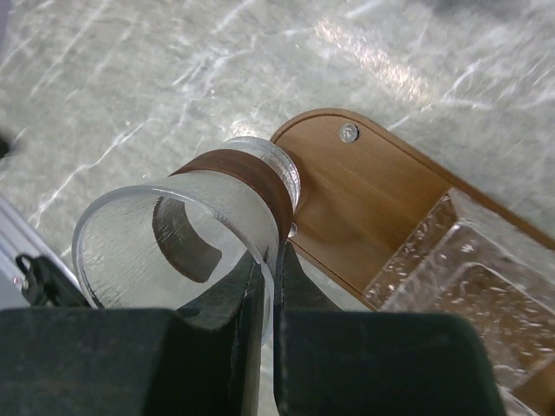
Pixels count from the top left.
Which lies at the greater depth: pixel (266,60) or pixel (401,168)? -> Pixel (266,60) is further away.
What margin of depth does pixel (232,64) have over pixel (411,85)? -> It's 1.8 inches deeper.
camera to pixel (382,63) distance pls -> I'd say 8.7 inches.
